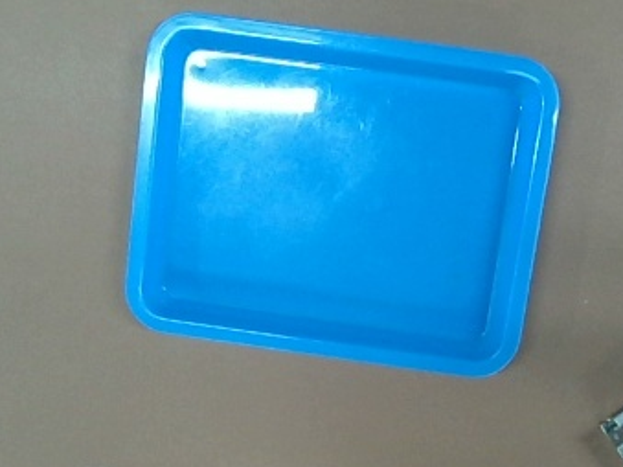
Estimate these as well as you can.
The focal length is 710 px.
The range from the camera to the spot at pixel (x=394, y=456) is 635 millimeters.
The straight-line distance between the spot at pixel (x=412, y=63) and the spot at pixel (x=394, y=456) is 344 millimeters.
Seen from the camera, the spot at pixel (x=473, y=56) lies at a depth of 559 millimeters.
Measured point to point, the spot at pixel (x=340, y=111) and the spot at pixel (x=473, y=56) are 118 millimeters apart.
